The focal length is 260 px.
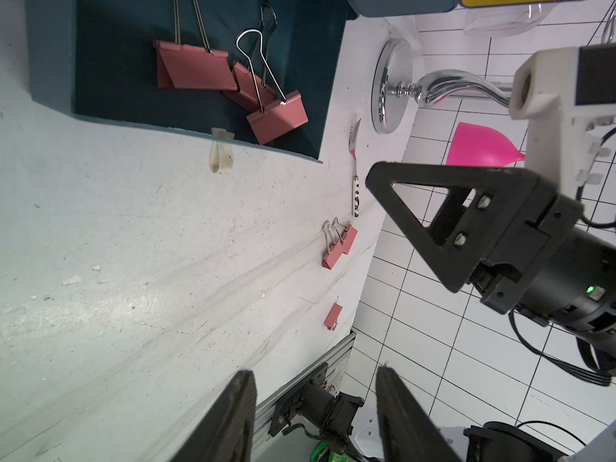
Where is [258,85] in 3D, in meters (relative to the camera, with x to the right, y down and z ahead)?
(-0.042, -0.117, 0.224)

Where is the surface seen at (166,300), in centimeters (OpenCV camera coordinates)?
(-12.4, 5.8, 22.8)

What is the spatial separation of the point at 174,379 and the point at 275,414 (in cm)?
29.0

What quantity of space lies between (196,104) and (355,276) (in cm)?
55.5

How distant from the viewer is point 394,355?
0.778m

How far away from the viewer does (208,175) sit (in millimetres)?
228

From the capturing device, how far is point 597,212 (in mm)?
568

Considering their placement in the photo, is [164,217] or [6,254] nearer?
[6,254]

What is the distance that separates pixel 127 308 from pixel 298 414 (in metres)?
0.482

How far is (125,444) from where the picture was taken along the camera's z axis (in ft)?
0.770

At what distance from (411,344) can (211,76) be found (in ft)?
2.601

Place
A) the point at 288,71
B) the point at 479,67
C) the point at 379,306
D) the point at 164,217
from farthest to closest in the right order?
the point at 379,306 → the point at 479,67 → the point at 288,71 → the point at 164,217

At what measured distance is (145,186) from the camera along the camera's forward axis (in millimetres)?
187

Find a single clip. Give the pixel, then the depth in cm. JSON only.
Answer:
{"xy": [333, 315], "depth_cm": 58.6}

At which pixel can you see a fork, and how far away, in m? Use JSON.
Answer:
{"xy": [355, 176], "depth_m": 0.481}

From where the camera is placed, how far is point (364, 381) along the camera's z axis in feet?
2.701

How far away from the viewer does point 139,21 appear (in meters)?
0.156

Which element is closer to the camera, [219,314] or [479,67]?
[219,314]

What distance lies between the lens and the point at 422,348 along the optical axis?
29.07 inches
